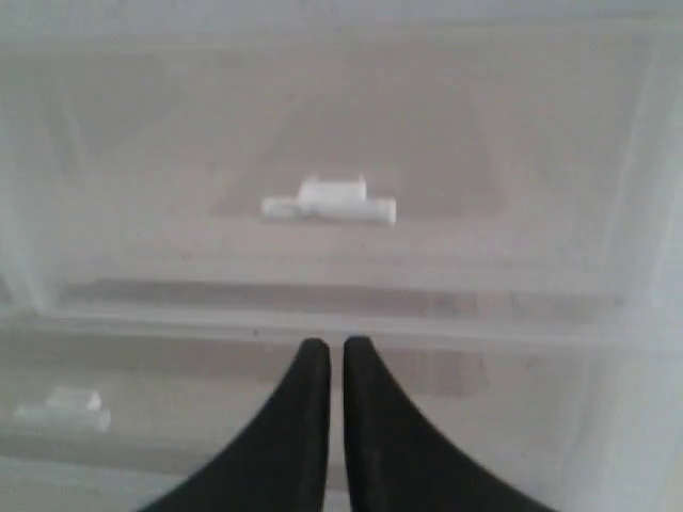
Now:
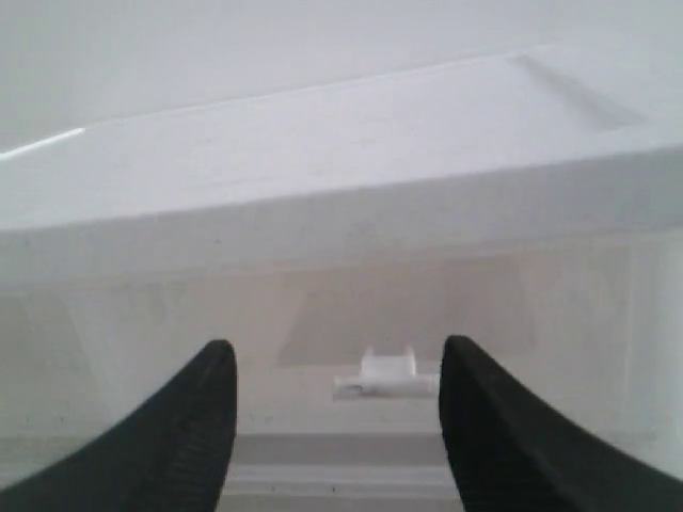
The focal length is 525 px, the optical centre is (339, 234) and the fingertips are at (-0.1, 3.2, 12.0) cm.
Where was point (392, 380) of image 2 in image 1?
[336, 204]
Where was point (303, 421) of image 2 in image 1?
[236, 268]
